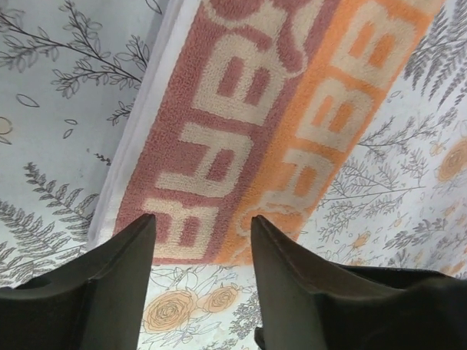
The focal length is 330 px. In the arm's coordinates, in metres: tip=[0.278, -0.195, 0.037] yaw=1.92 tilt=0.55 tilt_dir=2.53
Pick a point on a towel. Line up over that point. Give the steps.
Towel: at (282, 59)
Where the gripper would land: (182, 194)
Error right in the image: about 0.050 m
Error up in the image: about 0.062 m
Image right, in the arm's axes = (cos(yaw), sin(yaw)) = (cos(1.92), sin(1.92)) = (-0.342, 0.940)
Image up, in the arm's axes = (-sin(yaw), cos(yaw)) = (-0.940, -0.342)
Move = error right * image right + error up * image up = 0.050 * (-0.342, 0.940) + 0.062 * (-0.940, -0.342) = (-0.075, 0.026) m
New position = tip + move = (0.278, -0.195) + (-0.075, 0.026) = (0.203, -0.169) m
Distance to move = sqrt((-0.075)^2 + 0.026^2) = 0.079 m
Lined up before moving (within 0.02 m)? 0.079 >= 0.02, so no
